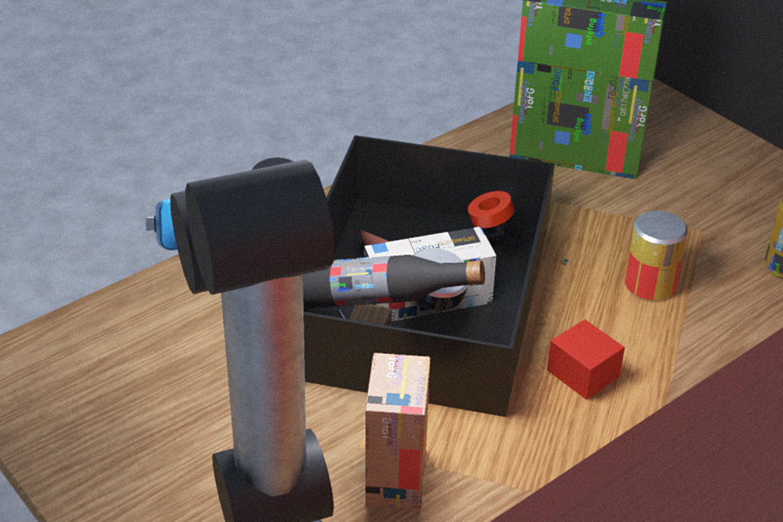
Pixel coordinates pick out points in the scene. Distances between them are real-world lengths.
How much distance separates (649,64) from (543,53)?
0.521 ft

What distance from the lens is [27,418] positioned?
1612mm

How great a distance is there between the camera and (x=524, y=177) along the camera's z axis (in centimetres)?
186.9

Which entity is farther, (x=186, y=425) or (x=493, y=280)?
(x=493, y=280)

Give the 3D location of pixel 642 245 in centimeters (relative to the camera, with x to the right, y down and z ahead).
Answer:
(34.4, -2.2, 174.5)

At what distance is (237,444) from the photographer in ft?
4.16

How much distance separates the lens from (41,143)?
343.4cm

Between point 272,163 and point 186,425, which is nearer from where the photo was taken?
point 186,425

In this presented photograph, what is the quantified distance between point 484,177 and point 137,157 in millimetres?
1713

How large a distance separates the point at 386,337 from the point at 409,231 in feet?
1.17

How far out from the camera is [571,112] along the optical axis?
1.98 metres

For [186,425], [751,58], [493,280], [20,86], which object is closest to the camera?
[186,425]

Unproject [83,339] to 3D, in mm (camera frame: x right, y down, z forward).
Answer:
(-417, 107, 1725)

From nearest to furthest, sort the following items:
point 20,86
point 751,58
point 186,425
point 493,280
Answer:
point 186,425, point 493,280, point 751,58, point 20,86

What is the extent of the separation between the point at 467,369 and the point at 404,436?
0.19 m

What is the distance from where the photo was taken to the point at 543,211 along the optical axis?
175.8 cm

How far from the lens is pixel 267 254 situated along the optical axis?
106.1 cm

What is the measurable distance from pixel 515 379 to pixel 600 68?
1.735 feet

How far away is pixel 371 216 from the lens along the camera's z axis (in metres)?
1.94

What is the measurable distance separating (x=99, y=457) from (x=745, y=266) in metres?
0.95

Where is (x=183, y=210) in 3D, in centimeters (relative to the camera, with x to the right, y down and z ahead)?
(-19.1, -4.7, 117.0)

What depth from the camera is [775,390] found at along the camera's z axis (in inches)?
35.72
